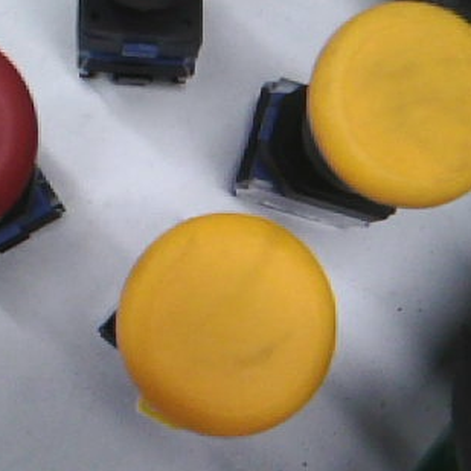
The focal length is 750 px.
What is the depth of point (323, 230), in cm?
20.9
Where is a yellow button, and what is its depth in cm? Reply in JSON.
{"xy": [227, 330], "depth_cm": 12.7}
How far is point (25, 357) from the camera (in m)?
0.192
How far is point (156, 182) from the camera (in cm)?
20.2
